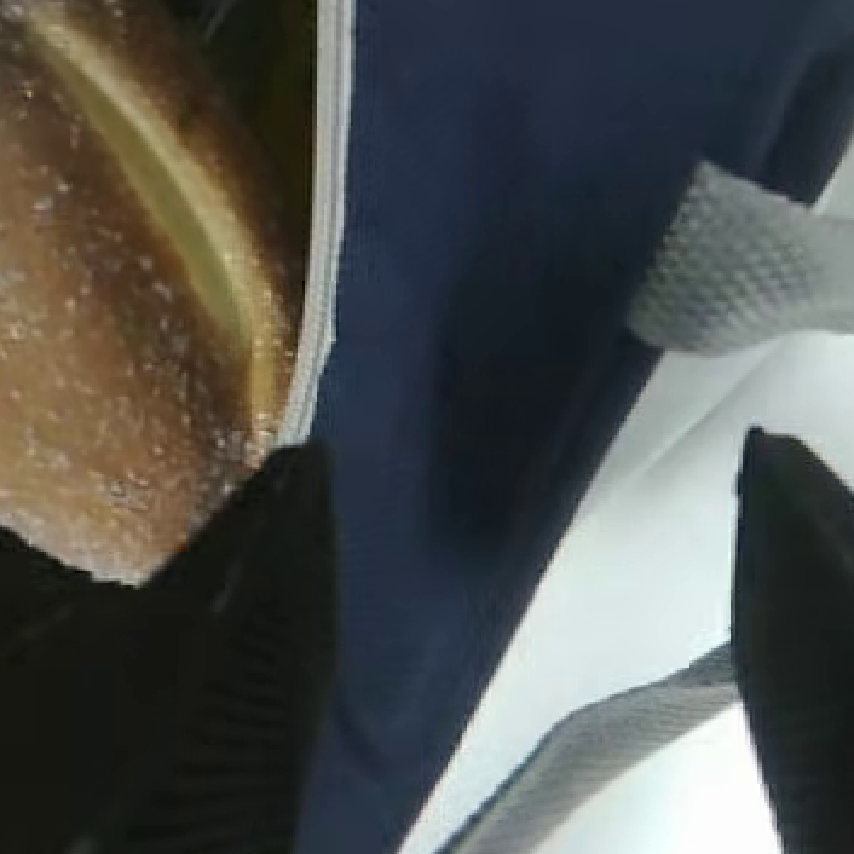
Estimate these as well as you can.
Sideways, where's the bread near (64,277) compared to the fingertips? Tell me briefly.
From here, 5.6cm left.
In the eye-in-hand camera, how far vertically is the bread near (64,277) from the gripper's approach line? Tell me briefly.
It's 1.3cm up.
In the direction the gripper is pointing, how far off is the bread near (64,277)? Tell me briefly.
I'd say 3.5cm.
